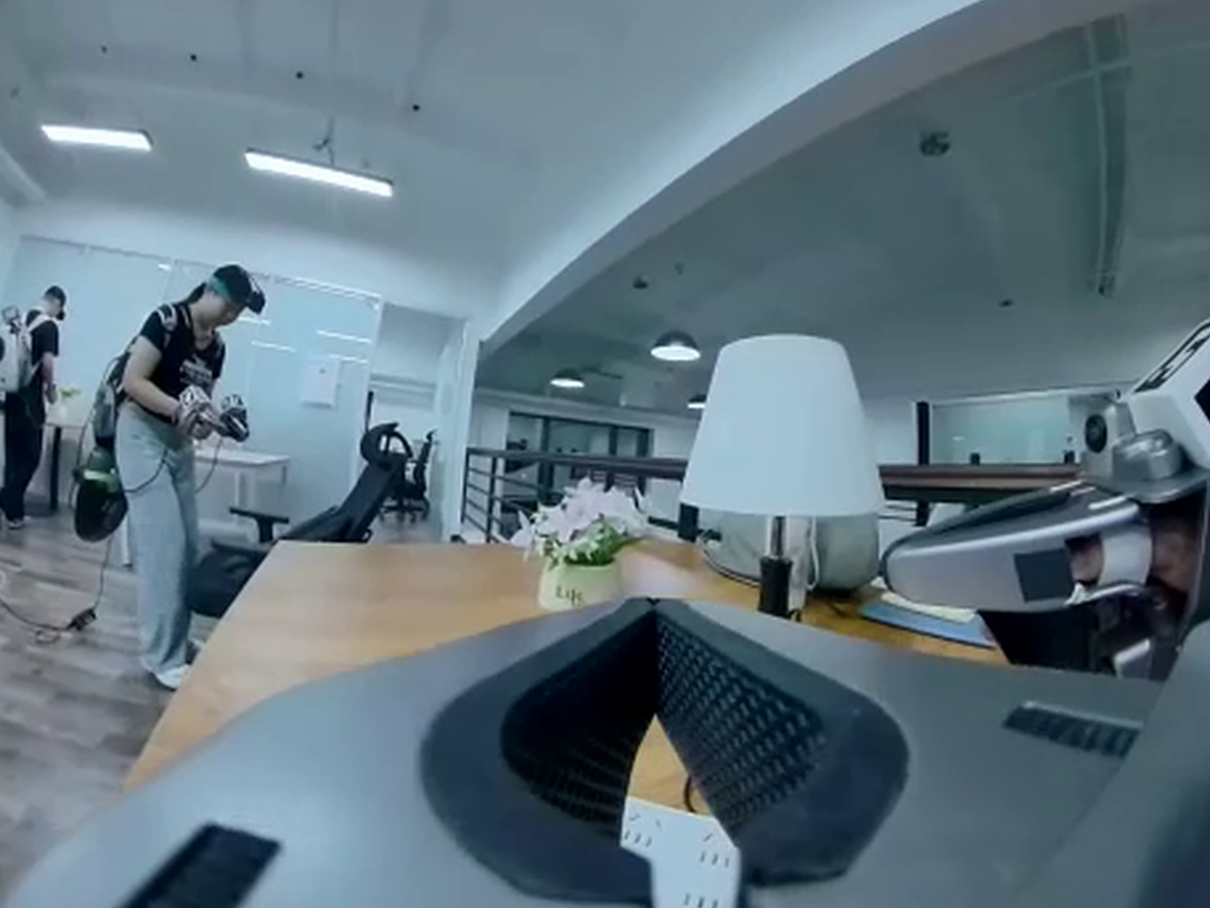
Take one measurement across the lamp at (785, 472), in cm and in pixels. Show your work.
True size: about 18.0 cm
Edge pixels: (683, 498), (873, 450)
Size in pixels = sqrt((873 - 683)^2 + (498 - 450)^2) = 196 px
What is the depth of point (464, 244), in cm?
375.0
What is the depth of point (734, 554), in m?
0.767
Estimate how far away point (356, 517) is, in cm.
111.5
